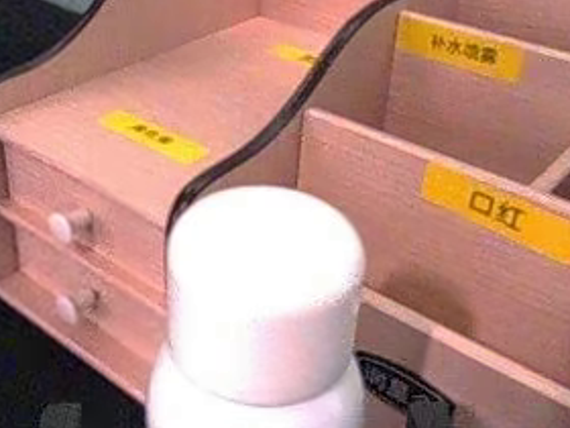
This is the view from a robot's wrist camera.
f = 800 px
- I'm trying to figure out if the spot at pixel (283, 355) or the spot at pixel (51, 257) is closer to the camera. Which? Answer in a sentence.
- Between the spot at pixel (283, 355) and the spot at pixel (51, 257), the one that comes first in depth is the spot at pixel (283, 355).
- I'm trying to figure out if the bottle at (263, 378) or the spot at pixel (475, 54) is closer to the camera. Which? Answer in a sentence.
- Between the bottle at (263, 378) and the spot at pixel (475, 54), the one that comes first in depth is the bottle at (263, 378).
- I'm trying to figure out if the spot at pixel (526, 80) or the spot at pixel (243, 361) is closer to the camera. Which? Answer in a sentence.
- Between the spot at pixel (526, 80) and the spot at pixel (243, 361), the one that comes first in depth is the spot at pixel (243, 361).
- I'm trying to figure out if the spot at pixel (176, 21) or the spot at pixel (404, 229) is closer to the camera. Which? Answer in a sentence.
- Between the spot at pixel (176, 21) and the spot at pixel (404, 229), the one that comes first in depth is the spot at pixel (404, 229).
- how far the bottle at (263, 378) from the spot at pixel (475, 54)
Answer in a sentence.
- The bottle at (263, 378) and the spot at pixel (475, 54) are 19.4 centimetres apart.
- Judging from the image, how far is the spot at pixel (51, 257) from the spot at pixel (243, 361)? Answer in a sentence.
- The Euclidean distance from the spot at pixel (51, 257) to the spot at pixel (243, 361) measures 20.5 centimetres.
